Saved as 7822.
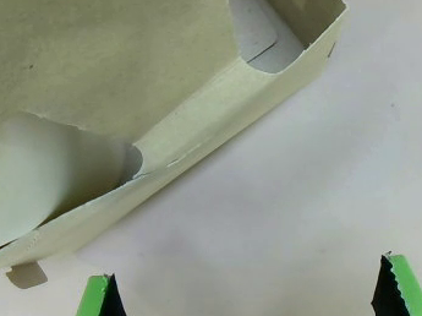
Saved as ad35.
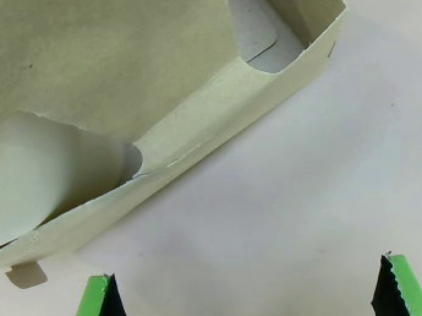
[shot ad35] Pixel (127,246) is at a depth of 0.248 metres.
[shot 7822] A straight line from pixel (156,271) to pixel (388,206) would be 0.133 metres long.
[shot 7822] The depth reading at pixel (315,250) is 0.231 metres.
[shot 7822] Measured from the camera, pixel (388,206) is 0.226 metres away.
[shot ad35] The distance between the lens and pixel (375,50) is 0.233 metres.
